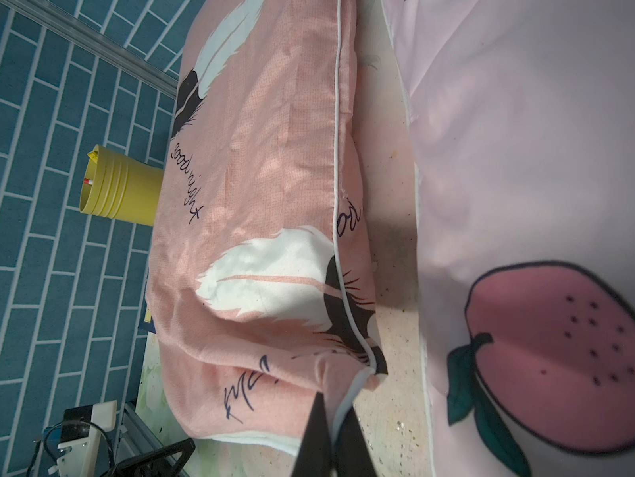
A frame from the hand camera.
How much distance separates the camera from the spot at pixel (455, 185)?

11.7 centimeters

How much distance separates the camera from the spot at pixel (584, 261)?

7.7 centimeters

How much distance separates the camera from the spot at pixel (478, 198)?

10.6 centimeters

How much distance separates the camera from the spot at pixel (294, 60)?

24.1 centimeters

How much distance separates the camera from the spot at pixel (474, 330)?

10.4 centimeters

